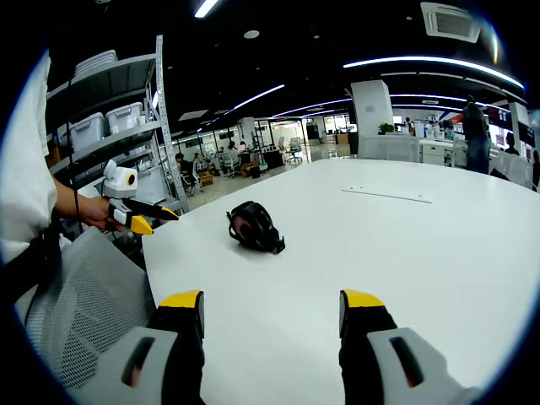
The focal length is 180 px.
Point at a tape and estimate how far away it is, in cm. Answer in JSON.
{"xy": [254, 226], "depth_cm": 30.3}
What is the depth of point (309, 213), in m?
0.432
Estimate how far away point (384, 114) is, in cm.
372.7
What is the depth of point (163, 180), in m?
1.112
